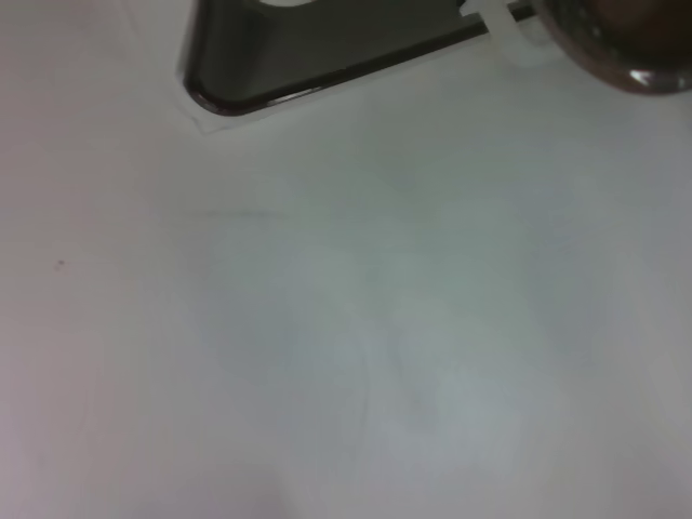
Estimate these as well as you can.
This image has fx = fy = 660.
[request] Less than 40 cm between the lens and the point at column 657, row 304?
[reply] Yes
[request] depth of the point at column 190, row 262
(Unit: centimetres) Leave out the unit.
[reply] 26.2
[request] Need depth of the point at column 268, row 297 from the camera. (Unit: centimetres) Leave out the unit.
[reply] 26.9
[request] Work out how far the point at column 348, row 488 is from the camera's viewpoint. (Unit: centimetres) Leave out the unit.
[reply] 27.3
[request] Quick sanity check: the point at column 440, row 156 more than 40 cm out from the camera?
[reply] No
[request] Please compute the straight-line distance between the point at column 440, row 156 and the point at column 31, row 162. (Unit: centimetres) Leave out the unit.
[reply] 16.4
